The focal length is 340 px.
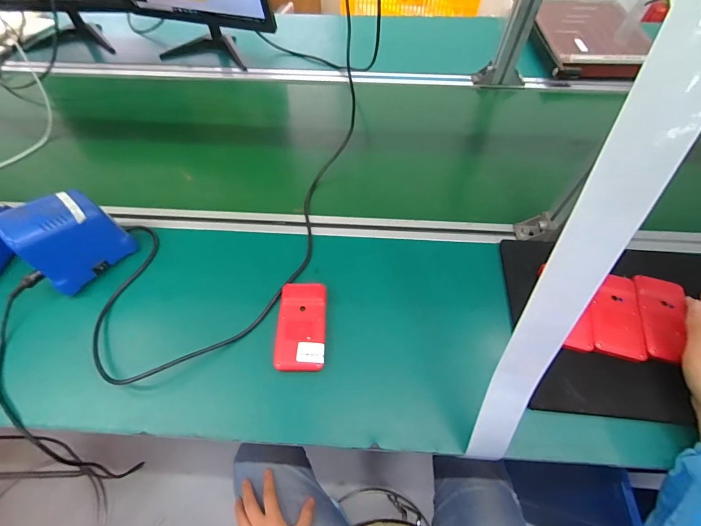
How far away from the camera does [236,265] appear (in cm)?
53.8

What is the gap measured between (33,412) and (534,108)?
3.681 feet

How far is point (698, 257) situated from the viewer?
1.737ft

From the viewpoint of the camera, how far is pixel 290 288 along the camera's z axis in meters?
0.481

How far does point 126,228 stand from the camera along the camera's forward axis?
0.538m

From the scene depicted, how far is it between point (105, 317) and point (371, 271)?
1.252 feet

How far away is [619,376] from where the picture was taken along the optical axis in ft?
1.389

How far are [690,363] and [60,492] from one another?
1.427 m

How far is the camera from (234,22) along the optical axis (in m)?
0.790

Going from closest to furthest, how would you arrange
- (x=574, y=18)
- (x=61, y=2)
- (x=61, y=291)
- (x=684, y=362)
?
(x=684, y=362), (x=61, y=291), (x=61, y=2), (x=574, y=18)

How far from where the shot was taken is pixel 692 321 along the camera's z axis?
0.403 m

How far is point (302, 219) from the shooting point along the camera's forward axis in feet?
1.844

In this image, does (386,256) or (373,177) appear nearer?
(386,256)

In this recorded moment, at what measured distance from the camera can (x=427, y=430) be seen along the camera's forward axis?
40.6 cm

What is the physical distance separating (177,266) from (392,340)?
350 millimetres

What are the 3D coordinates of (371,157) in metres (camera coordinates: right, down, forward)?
(0.056, -0.284, 0.910)

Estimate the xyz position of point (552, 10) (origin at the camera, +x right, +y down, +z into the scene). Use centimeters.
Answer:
(62.3, -77.9, 104.6)

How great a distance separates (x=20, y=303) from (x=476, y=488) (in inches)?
29.58

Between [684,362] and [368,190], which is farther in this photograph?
[368,190]

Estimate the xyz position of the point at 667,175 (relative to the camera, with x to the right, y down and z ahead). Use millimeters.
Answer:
(176, -49, 188)

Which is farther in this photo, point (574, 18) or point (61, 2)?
point (574, 18)

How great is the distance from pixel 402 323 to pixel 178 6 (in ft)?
2.841

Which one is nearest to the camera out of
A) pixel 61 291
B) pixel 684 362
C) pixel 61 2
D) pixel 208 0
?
pixel 684 362
